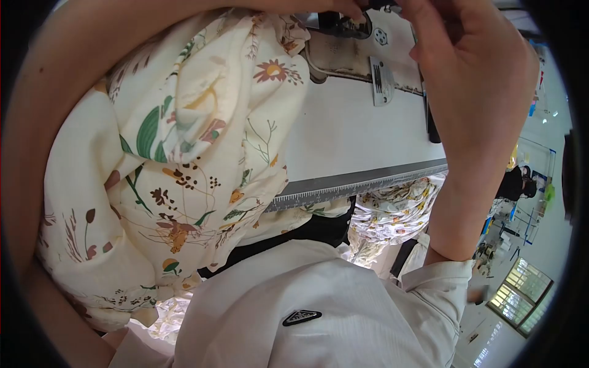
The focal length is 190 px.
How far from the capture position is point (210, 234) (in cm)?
11.1

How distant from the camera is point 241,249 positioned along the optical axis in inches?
11.73

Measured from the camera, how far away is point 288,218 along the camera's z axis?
34.3cm

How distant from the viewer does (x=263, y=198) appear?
16.0 centimetres

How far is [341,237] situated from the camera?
41.0 cm

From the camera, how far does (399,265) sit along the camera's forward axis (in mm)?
1701

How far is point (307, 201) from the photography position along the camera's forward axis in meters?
0.212

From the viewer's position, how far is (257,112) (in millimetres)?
112

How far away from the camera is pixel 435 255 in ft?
0.686

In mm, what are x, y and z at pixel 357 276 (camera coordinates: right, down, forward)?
(111, 160, 262)

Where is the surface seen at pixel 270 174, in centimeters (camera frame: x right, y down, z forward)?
(-1.2, -0.3, 13.0)

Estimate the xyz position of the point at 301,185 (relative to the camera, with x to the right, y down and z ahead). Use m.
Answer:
(0.014, 0.008, 0.197)
